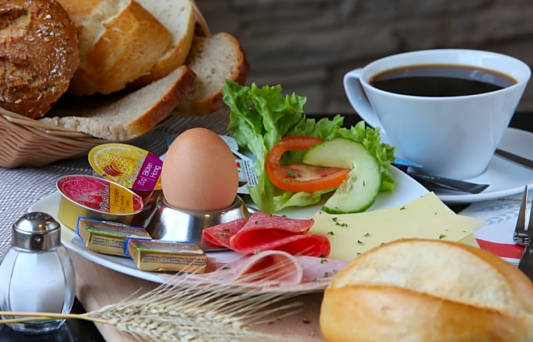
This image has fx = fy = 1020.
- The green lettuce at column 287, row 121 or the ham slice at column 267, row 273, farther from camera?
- I think the green lettuce.
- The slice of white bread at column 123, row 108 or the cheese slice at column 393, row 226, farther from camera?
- I think the slice of white bread.
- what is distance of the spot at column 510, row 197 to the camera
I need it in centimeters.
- Roughly 65.5 cm from the viewpoint.
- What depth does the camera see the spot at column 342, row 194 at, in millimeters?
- About 635 mm.
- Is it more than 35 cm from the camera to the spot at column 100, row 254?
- yes
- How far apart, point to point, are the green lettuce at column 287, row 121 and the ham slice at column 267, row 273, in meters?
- Estimated: 0.222 m.
